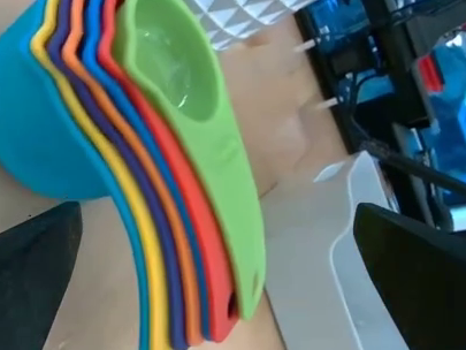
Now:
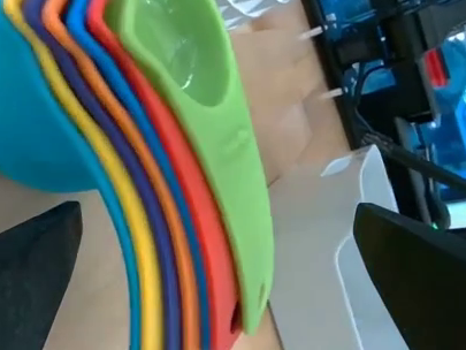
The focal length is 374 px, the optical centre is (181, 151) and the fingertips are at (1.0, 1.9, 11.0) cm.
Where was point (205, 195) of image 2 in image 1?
[200, 196]
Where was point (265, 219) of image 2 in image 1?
[256, 219]
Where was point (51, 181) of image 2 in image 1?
[69, 191]
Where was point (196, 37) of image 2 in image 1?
[189, 62]
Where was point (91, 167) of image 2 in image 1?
[104, 177]
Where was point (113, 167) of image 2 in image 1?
[123, 177]
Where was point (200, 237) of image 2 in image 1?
[198, 235]
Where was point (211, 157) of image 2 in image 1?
[204, 165]
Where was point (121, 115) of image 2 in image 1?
[128, 132]
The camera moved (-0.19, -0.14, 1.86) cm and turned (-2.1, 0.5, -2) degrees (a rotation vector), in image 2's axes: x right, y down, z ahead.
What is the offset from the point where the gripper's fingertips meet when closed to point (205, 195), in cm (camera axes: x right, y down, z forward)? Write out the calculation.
Same point in image 1: (200, 196)
Lens distortion: small
With the camera's turn undone = (200, 196) rotated by (2.1, -0.5, 2) degrees = (195, 183)
Parallax in y = 183 - 195 = -12 px
Pixels from centre = 183 - 151 = 32 px
Depth = (focal length * move down - pixels from centre * move ahead) / parallax = (374 * (-0.14) - 32 * 1.86) / (-12) = (-52.36 - 59.52) / (-12) = -111.88 / (-12) = 9.3 cm
Right of the camera = (x - centre x) * depth / focal length = (205 - 181) * 9.3 / 374 = 0.6 cm
Down from the camera = (y - centre y) * depth / focal length = (195 - 151) * 9.3 / 374 = 1.1 cm
Offset = (right, down, depth) - fingertips = (0.6, 1.1, 9.3) - (1.0, 1.9, 11.0) = (-0.4, -0.8, -1.7) cm
Between the fingers? maybe
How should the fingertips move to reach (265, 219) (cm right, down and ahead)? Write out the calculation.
Same point in image 1: (256, 219)
Lens distortion: small
With the camera's turn undone = (256, 219) rotated by (2.1, -0.5, 2) degrees = (250, 207)
Parallax in x = 250 - 265 = -15 px
Pixels from centre = 250 - 181 = 69 px
Depth = (focal length * move right - pixels from centre * move ahead) / parallax = (374 * (-0.19) - 69 * 1.86) / (-15) = (-71.06 - 128.34) / (-15) = -199.4 / (-15) = 13.3 cm
Right of the camera = (x - centre x) * depth / focal length = (265 - 181) * 13.3 / 374 = 3.0 cm
Down from the camera = (y - centre y) * depth / focal length = (219 - 151) * 13.3 / 374 = 2.4 cm
Offset = (right, down, depth) - fingertips = (3.0, 2.4, 13.3) - (1.0, 1.9, 11.0) = (2.0, 0.5, 2.3) cm
Between the fingers? no
